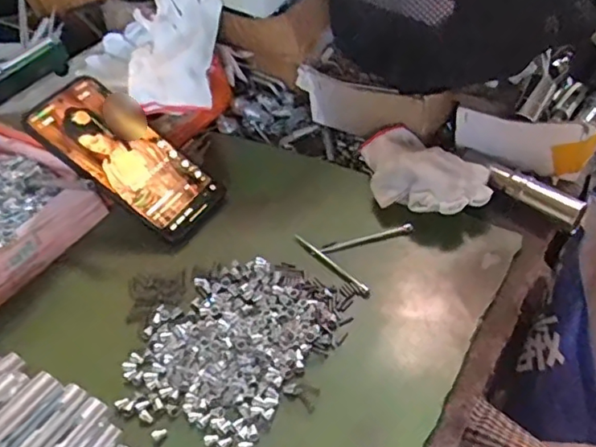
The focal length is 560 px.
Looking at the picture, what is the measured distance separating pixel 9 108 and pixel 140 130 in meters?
0.147

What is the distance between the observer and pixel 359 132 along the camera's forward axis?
0.572 meters

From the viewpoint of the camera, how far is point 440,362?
395mm

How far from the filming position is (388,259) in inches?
18.15

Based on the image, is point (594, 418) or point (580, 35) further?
point (594, 418)

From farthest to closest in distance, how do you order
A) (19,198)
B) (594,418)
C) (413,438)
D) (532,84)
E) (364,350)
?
(594,418), (19,198), (532,84), (364,350), (413,438)

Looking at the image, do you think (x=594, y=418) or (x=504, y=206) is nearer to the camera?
(x=504, y=206)

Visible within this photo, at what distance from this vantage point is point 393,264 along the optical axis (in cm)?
45.6

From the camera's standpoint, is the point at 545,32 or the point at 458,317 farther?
the point at 545,32

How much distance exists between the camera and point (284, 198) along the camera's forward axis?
1.737ft

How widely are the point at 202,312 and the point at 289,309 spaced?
7.0 cm

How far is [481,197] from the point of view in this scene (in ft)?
1.512

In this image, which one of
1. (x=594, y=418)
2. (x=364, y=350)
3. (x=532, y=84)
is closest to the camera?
(x=364, y=350)

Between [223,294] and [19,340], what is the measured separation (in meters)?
0.153

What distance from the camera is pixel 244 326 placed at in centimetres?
43.5

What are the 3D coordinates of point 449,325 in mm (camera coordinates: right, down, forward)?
(116, 78, 414)

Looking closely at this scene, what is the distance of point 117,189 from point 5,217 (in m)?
0.089

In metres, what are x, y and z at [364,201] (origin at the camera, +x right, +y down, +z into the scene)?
(0.062, -0.020, 0.509)

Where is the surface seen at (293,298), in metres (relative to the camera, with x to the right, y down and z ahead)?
(-0.003, 0.060, 0.447)

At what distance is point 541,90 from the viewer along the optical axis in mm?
466

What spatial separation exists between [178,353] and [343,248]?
0.154 metres

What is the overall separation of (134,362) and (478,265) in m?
0.276

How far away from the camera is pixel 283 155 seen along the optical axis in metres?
0.574
